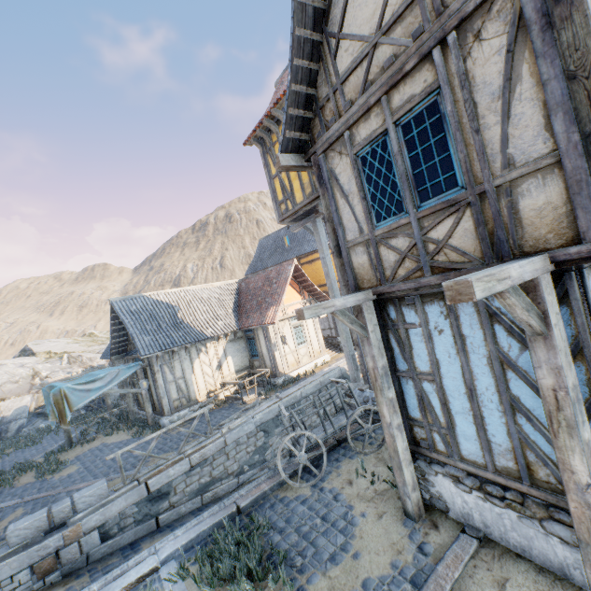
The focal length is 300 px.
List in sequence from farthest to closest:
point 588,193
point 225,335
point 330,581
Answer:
point 225,335
point 330,581
point 588,193

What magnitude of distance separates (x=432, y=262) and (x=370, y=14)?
3747 mm

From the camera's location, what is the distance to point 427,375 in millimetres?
4984

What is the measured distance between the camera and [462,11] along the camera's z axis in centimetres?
331

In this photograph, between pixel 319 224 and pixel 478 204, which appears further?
pixel 319 224

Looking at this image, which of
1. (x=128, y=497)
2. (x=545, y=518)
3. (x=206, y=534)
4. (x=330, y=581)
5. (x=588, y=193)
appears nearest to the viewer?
(x=588, y=193)

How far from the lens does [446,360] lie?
465 centimetres

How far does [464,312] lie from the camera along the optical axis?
4.25m

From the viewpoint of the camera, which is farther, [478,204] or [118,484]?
[118,484]

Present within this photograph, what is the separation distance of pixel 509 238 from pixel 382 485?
18.2 feet

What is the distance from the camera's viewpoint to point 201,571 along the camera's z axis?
5.20m

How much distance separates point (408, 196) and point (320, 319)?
17046 millimetres

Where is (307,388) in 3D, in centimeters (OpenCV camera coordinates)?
(58, 445, 1426)

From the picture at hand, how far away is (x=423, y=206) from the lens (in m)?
4.24

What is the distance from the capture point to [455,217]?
12.8 feet

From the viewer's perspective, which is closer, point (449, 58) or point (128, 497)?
point (449, 58)

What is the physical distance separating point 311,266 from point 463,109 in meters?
16.6

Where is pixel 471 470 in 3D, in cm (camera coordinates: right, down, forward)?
(272, 270, 463)

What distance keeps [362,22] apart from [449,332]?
15.9 ft

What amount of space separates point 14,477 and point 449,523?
15.7 metres

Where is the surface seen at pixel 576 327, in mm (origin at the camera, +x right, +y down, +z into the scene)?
(3058, 344, 3237)

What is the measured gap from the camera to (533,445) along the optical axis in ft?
12.5

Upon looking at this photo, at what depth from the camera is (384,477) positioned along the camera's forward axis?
6.58 m
